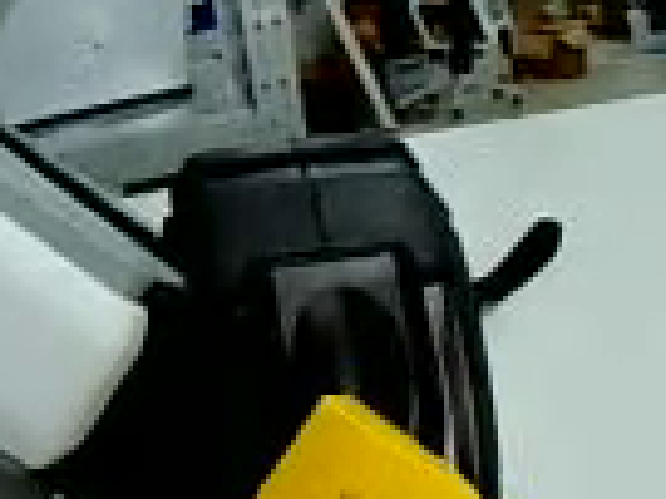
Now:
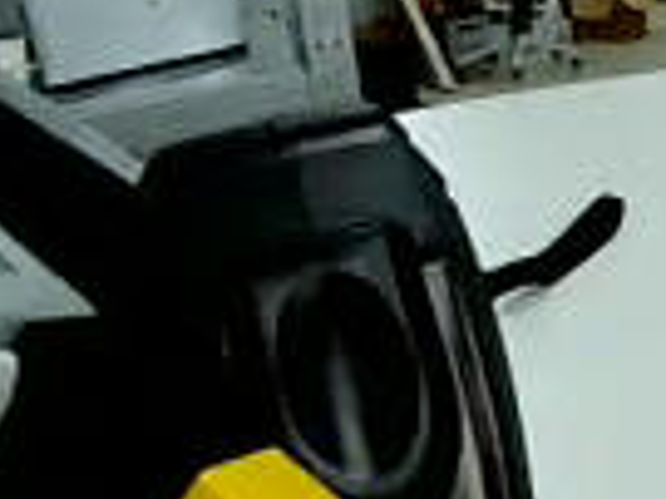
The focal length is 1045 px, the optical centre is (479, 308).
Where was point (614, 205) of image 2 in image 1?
[552, 230]
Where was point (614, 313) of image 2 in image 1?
[557, 328]
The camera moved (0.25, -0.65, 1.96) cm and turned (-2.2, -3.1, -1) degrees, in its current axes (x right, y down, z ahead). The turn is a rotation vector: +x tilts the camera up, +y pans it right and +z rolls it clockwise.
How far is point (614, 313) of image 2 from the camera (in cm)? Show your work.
Match in image 1: (557, 328)
Lens distortion: small
Without the rotation = (557, 328) rotated by (2.2, 3.1, 1) degrees = (614, 290)
Shift in y = 290 - 313 = -23 px
Pixels from centre = 290 - 308 = -18 px
Depth = (focal length * move down - pixels from centre * move ahead) / shift = (1045 * (-0.65) - (-18) * 1.96) / (-23) = (-679.25 - (-35.28)) / (-23) = -643.97 / (-23) = 28.0 cm
